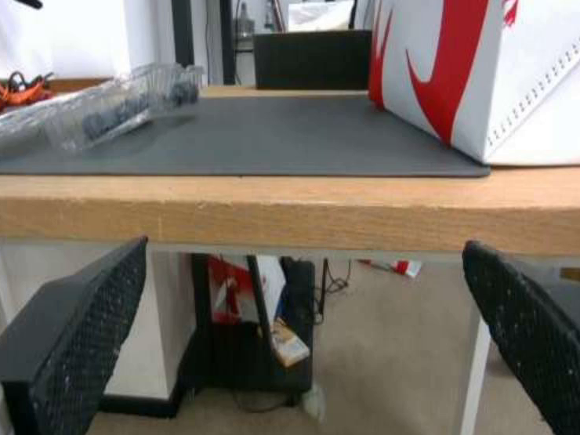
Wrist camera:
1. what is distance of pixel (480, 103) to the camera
~26.5 cm.
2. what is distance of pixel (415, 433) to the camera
~109.5 cm.
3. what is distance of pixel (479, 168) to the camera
~26.6 cm.
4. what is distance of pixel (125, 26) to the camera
~88.2 cm.
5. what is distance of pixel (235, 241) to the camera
~23.2 cm.
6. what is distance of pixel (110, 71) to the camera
~85.9 cm.
